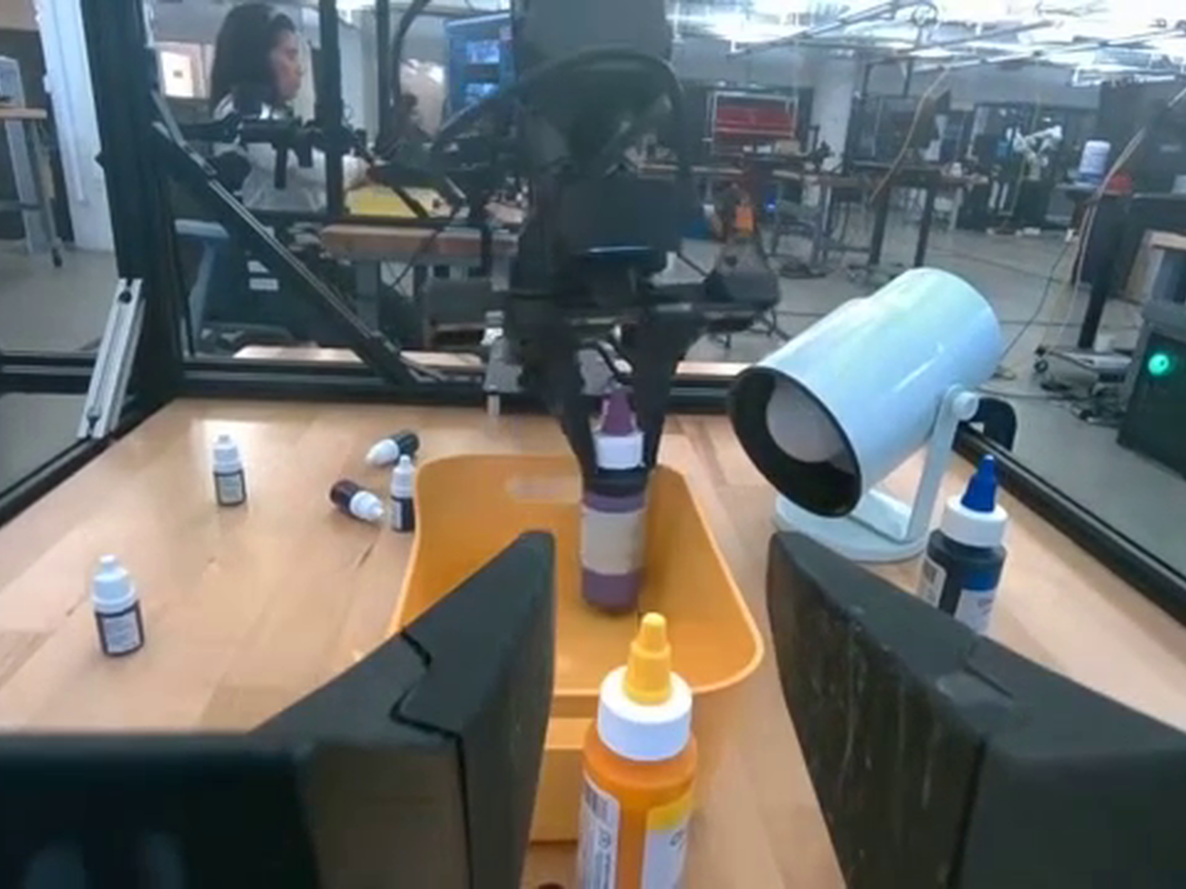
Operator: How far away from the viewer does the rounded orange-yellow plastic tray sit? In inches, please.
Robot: 17.5
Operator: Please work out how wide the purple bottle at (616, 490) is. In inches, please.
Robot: 1.3
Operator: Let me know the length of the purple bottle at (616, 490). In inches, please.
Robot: 4.7
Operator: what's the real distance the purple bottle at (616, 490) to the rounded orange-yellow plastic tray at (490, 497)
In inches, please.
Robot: 3.1
